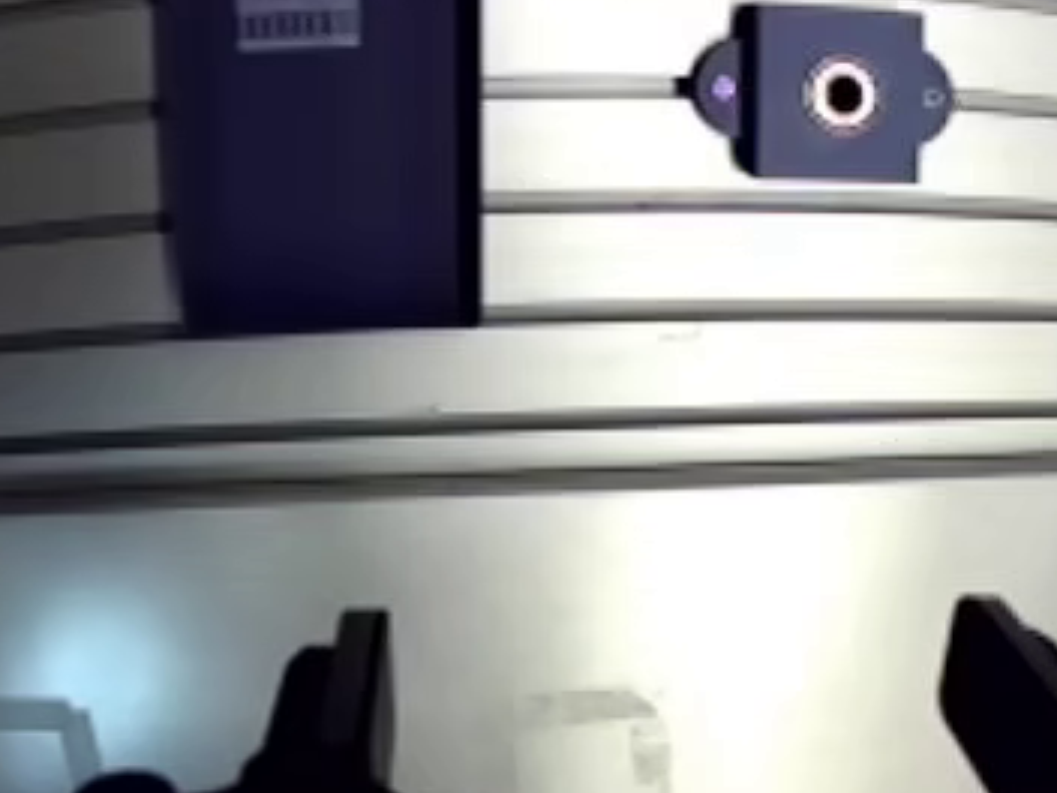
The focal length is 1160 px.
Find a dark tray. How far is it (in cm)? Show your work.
Location: (319, 208)
Edges: (160, 129), (478, 129)
Size in pixels = 478 - 160 = 318 px
Physical size: about 13.0 cm
Depth = focal length * physical size / size in pixels = 1160 * 13.0 / 318 = 47.4 cm
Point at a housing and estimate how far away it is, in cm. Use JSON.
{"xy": [830, 97], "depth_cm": 44.6}
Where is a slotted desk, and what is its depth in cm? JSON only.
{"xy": [707, 497], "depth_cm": 52.8}
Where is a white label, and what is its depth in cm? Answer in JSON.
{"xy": [298, 1], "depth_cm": 43.8}
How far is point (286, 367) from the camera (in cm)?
50.8
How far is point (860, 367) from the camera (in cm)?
51.7
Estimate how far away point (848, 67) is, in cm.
43.6
